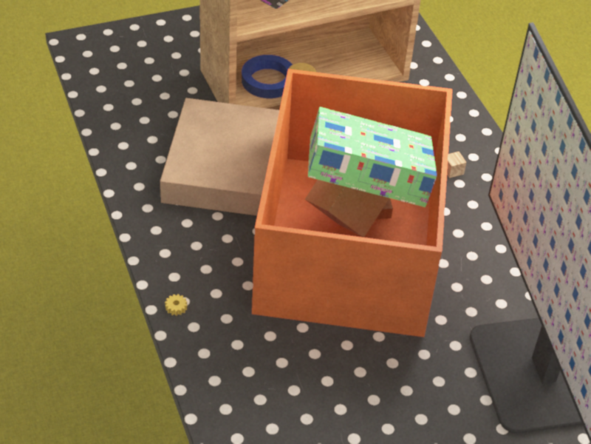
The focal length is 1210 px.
Operator: Estimate the true distance between the box seen at x=371, y=157 and pixel x=535, y=356. No need to be exact.
Robot: Around 0.4 m.
Operator: Is distance camera to pixel x=567, y=289 smaller than 1 m?
Robot: No.
Operator: How far apart are the cube seen at x=455, y=165 and pixel x=216, y=121 in real space, point to point? No need to be exact.
Robot: Around 0.5 m.
Operator: Check whether the distance from the camera to the cube seen at x=455, y=165 is below 5 m.
Robot: Yes.
Operator: Say which is nearer to the lens: pixel x=371, y=114 or pixel x=97, y=407.
Robot: Pixel x=371, y=114 is closer to the camera.
Operator: What's the depth of pixel x=567, y=421 in this frame? No need to be exact.
Robot: I'd estimate 2.0 m.
Operator: Give me the range from the camera to the box seen at x=371, y=157. No need to be exact.
Robot: It's 2.0 m away.
Operator: Please report the distance between the lens and pixel x=535, y=356. No need to be exact.
Robot: 2.0 m or so.
